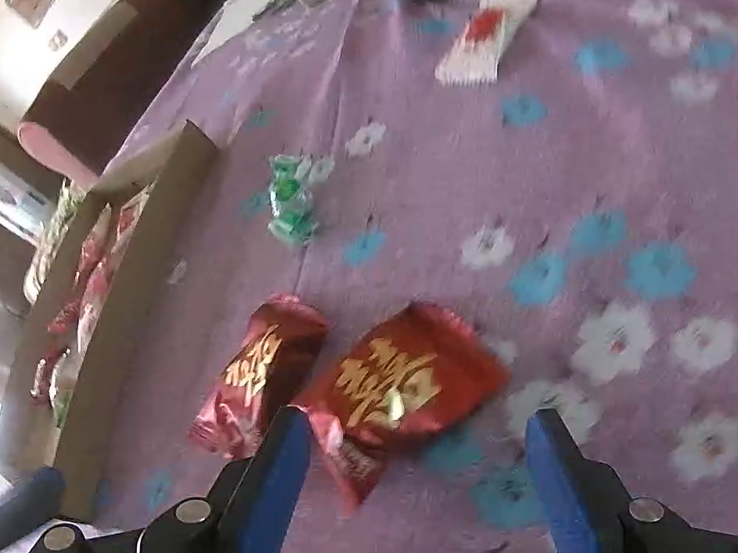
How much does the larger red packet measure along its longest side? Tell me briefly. Judging from the image, the larger red packet is about 6.2 cm long.
